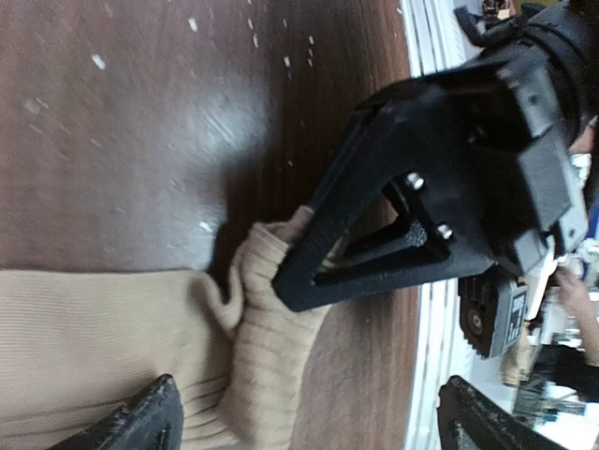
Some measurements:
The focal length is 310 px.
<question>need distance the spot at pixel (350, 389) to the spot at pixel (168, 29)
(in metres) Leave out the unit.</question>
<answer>0.199</answer>
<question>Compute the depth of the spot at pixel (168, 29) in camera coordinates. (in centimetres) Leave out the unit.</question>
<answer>9.5</answer>
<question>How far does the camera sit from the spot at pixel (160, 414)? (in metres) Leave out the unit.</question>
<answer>0.077</answer>
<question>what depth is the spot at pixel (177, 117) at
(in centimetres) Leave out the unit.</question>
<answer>10.1</answer>
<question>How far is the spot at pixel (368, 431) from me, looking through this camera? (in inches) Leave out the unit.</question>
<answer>7.2</answer>
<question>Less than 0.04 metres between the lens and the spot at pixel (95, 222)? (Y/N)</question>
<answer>N</answer>
